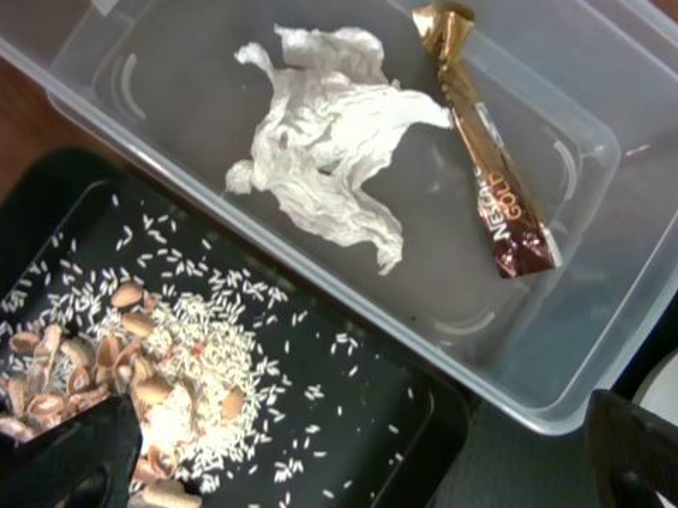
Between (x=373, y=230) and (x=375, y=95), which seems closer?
(x=375, y=95)

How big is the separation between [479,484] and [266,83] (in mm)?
284

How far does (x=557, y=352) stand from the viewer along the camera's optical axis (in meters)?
0.222

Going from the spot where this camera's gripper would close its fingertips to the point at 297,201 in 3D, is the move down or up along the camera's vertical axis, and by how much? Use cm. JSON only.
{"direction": "up", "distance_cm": 6.4}

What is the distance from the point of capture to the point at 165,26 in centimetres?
28.6

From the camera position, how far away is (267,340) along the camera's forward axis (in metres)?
0.279

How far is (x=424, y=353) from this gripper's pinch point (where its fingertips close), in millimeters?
100

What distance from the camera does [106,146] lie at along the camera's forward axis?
280 mm

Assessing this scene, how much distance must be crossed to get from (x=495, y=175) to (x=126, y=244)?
0.724 feet

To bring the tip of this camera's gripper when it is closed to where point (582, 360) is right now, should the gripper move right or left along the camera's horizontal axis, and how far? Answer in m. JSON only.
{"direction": "right", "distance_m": 0.104}

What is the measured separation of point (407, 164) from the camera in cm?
28.8

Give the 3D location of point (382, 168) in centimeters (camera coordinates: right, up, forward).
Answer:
(2.5, 4.8, 26.0)

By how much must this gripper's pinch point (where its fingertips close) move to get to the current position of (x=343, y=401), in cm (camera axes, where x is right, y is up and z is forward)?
(-0.1, -5.6, 18.5)

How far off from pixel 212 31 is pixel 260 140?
0.098 m

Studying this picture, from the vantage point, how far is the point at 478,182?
0.268 metres

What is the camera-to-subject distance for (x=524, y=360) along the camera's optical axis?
24.8 cm

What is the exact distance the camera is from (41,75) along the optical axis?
0.612 feet

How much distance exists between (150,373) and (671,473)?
25.9 cm

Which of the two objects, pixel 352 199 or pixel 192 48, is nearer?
pixel 352 199

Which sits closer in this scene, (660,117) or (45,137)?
(660,117)

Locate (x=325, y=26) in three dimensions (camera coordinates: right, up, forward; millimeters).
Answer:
(-8, 145, 292)

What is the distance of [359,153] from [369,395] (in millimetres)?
146

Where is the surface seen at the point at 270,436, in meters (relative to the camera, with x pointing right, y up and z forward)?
(-0.040, -0.109, 0.276)

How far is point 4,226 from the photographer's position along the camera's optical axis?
26.5 centimetres

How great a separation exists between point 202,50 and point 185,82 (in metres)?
0.023
